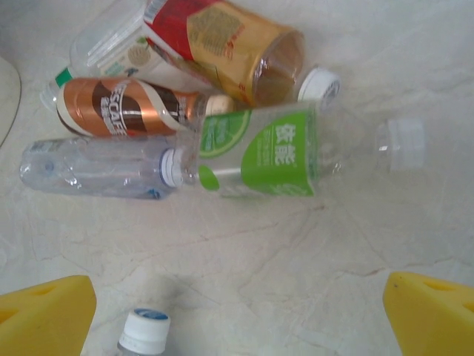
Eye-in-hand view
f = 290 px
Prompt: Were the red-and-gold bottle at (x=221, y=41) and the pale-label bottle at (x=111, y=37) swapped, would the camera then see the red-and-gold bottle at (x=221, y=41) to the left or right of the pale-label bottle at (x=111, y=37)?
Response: left

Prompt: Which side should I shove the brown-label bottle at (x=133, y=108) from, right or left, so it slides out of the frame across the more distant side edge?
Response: left

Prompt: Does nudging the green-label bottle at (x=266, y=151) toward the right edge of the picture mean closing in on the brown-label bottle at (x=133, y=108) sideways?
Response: no

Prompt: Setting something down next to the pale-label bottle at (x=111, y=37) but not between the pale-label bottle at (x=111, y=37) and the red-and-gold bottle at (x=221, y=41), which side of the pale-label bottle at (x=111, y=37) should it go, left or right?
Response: left

